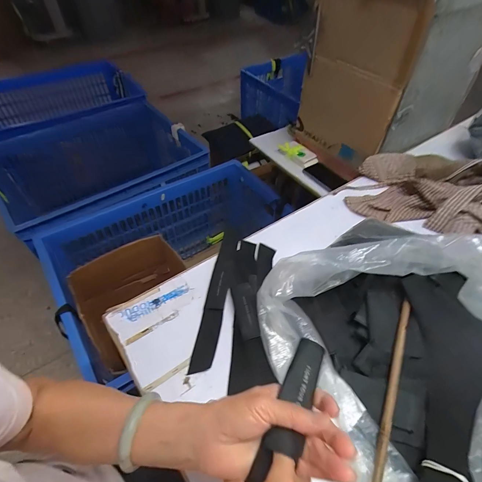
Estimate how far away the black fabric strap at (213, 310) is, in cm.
54.3
